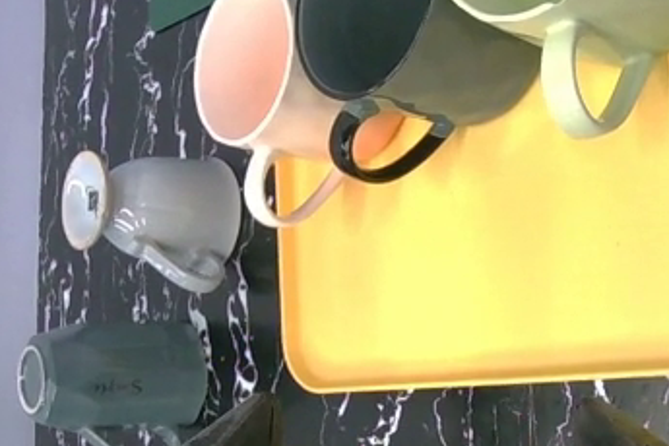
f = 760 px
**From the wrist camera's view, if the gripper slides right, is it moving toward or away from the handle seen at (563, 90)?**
Toward.

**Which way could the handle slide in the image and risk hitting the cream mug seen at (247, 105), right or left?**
Left.

